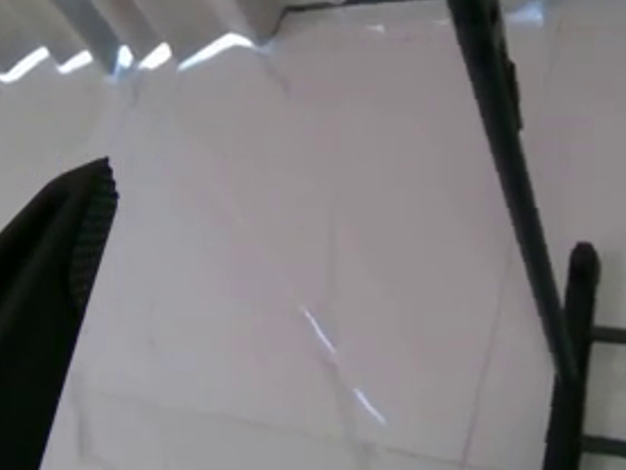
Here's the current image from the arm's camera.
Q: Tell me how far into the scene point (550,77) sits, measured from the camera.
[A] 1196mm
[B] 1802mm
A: [A] 1196mm
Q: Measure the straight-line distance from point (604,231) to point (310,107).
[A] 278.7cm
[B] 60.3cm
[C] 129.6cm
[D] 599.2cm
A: [B] 60.3cm
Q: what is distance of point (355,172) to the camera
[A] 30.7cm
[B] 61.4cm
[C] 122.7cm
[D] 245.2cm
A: [C] 122.7cm
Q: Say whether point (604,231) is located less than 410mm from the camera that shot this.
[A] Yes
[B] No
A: [B] No
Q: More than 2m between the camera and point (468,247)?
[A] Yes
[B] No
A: [B] No
